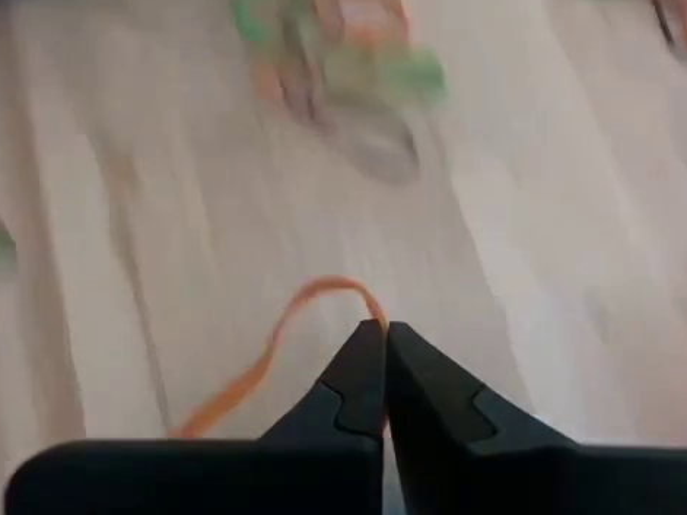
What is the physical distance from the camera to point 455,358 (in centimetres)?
25.5

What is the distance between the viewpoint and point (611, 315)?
0.255 meters

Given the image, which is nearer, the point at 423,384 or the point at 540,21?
the point at 423,384

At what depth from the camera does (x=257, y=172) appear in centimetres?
28.1

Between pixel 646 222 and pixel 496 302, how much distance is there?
9.7 cm

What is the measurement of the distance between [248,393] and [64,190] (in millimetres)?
166

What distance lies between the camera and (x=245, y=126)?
0.286 meters

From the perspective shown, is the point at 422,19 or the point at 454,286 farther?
the point at 422,19

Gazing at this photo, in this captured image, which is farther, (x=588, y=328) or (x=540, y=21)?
(x=540, y=21)

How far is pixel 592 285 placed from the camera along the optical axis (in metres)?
0.259

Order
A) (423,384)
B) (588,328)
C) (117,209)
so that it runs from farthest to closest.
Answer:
(117,209), (588,328), (423,384)

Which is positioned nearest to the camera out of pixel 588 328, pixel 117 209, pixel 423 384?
pixel 423 384

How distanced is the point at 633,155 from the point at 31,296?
35.8cm

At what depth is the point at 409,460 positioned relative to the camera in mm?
81

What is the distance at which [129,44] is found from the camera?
0.301 meters

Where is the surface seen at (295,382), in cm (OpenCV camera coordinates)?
(-2.6, 6.8, 25.6)

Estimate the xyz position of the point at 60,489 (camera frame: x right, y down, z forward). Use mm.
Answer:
(-21, 18, 35)

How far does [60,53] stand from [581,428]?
1.250 feet

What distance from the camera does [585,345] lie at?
0.253 m

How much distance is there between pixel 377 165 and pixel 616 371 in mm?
172

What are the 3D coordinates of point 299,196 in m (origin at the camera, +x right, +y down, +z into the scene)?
(-0.025, -0.036, 0.276)

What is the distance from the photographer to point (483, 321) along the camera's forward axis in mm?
258

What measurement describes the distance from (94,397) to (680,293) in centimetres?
32.7
